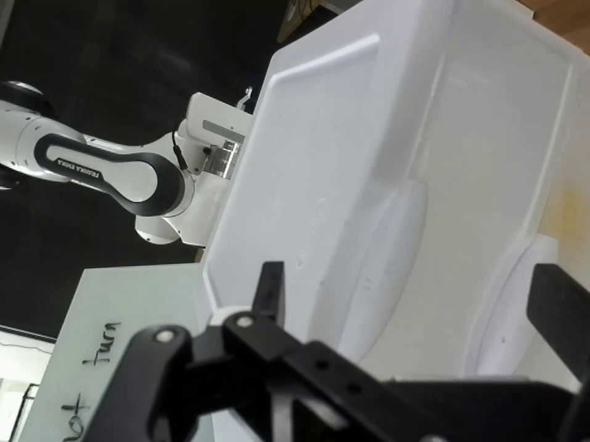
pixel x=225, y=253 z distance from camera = 445 mm
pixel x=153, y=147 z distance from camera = 881 mm
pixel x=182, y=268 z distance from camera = 646 mm
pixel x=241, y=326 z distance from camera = 114 mm
